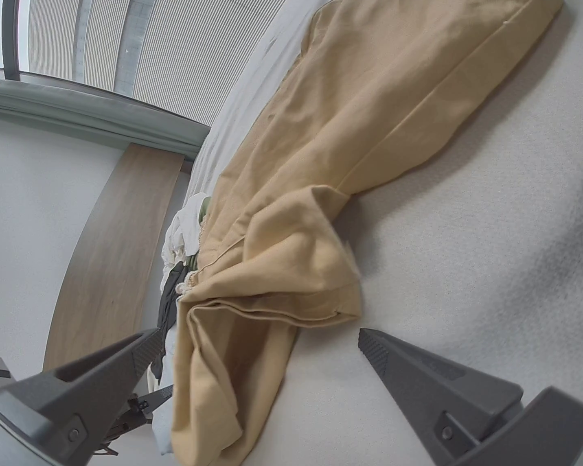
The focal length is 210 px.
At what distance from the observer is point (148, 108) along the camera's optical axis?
0.942 meters

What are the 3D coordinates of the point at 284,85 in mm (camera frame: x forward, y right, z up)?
(210, -3, 168)

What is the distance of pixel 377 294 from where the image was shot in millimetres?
98

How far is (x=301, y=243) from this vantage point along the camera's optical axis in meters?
0.086

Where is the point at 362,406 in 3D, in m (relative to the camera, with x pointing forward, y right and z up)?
(0.083, 0.036, -0.082)

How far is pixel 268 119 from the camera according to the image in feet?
0.713

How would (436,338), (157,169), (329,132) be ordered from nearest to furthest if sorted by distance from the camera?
(436,338)
(329,132)
(157,169)

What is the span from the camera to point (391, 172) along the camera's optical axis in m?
0.095

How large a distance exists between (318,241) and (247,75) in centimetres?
74.5

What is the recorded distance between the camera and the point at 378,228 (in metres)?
0.107

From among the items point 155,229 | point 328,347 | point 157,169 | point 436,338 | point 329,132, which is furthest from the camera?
point 157,169

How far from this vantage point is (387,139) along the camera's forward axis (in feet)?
0.265

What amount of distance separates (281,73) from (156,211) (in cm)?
99.3

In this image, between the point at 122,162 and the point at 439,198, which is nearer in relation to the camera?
the point at 439,198

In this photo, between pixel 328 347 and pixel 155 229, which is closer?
pixel 328 347

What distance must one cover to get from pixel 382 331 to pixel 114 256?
108.3cm

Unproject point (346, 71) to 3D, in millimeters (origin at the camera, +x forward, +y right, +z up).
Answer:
(119, 40, 107)

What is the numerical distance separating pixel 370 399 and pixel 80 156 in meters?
1.623

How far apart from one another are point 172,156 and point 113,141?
42.1 centimetres

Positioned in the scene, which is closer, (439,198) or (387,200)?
(439,198)

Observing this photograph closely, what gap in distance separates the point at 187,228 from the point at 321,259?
1.507 ft

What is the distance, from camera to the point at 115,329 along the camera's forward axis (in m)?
0.641

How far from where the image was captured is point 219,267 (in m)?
0.205
